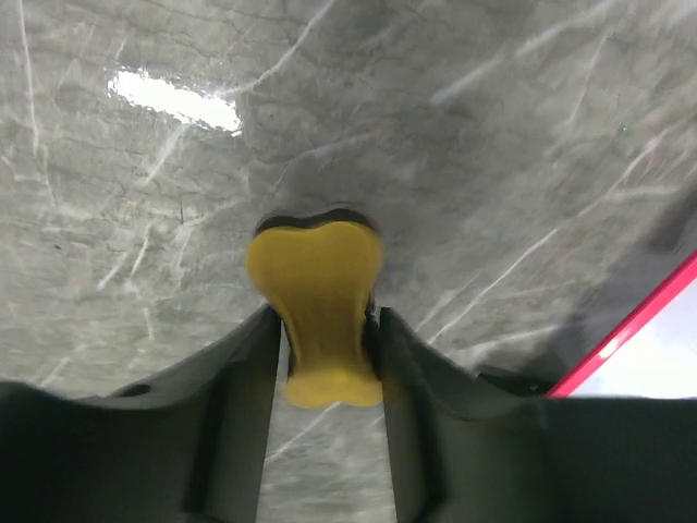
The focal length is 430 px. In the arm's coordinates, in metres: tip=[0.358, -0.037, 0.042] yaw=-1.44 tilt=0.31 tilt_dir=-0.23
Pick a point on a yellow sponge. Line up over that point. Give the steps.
Yellow sponge: at (314, 267)
Going straight down, the gripper lands at: (329, 314)
Offset right in the image ~ -0.004 m
Offset up in the image ~ 0.021 m
Image right, in the arm's axes = (cos(yaw), sin(yaw)) = (cos(-1.44), sin(-1.44)) = (0.130, -0.991)
Image up, in the arm's axes = (-sin(yaw), cos(yaw)) = (0.991, 0.130)
Move = offset right * image right + offset up * image up = -0.004 * (0.130, -0.991) + 0.021 * (0.991, 0.130) = (0.020, 0.007) m
Goal = tip + move = (0.358, -0.037) + (0.020, 0.007) = (0.378, -0.030) m
Distance to move = sqrt(0.020**2 + 0.007**2) = 0.021 m
Lined up to begin with (within 0.02 m)? 0.021 >= 0.02, so no
